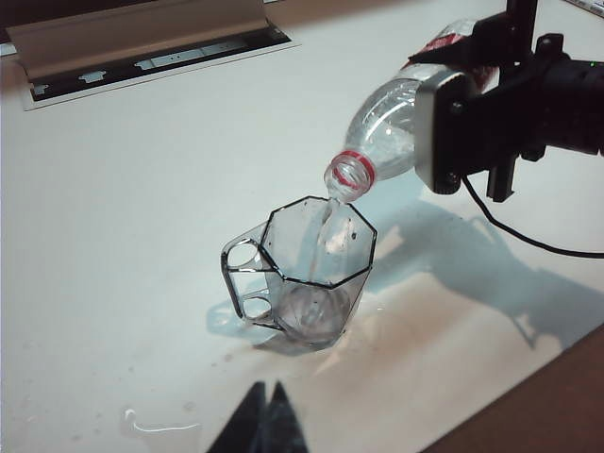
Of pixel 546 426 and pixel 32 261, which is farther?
pixel 32 261

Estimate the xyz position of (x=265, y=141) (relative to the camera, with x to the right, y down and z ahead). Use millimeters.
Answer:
(-54, -105, 521)

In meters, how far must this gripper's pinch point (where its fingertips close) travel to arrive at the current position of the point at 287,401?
0.246

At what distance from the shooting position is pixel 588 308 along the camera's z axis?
389 millimetres

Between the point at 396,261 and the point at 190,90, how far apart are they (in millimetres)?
372

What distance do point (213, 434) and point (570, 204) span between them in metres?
0.430

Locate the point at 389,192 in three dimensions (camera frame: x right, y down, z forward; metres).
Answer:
(0.088, -0.039, 0.474)

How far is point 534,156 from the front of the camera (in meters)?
0.313

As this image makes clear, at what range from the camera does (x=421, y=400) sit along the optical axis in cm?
32.8

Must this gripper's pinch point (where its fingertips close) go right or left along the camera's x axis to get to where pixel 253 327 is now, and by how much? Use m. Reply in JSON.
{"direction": "left", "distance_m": 0.038}

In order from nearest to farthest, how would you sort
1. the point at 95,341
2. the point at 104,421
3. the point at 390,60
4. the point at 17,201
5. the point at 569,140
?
the point at 569,140, the point at 104,421, the point at 95,341, the point at 17,201, the point at 390,60

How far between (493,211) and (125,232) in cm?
38.0

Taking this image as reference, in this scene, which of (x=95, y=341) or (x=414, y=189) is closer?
(x=95, y=341)

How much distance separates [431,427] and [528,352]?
0.111 m

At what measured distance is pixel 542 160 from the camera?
1.713 feet

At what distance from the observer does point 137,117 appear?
1.767 feet

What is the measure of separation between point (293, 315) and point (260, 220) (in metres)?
0.147

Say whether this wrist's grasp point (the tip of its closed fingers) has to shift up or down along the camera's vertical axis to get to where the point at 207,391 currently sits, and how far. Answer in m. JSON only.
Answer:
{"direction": "down", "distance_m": 0.086}

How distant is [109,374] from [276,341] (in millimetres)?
129

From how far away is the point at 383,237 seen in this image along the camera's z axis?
431mm

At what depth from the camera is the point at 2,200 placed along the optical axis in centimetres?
43.9

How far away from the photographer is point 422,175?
0.917 ft

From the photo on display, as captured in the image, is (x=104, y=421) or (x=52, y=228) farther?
(x=52, y=228)

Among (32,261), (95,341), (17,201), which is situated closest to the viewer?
(95,341)

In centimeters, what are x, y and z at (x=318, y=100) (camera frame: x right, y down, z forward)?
(1.1, -17.3, 58.3)

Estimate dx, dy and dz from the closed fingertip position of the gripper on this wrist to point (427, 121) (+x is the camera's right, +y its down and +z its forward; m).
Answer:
(0.079, -0.101, 0.161)

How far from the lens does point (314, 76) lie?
62.1cm
